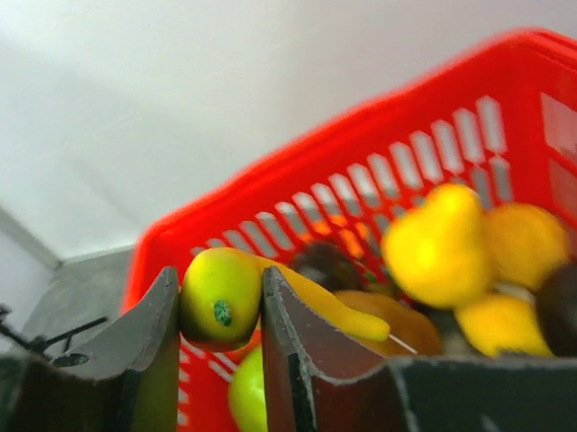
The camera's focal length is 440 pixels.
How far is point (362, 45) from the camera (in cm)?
50.0
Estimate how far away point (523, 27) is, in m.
0.44
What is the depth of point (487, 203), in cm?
34.5
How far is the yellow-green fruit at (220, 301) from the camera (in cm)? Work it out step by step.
True size: about 3.0 cm
Endpoints: (220, 247), (220, 351)
Apparent size = 351 - 247 = 104 px
Distance = focal length * true size / apparent size = 440 * 3.0 / 104 = 12.7 cm
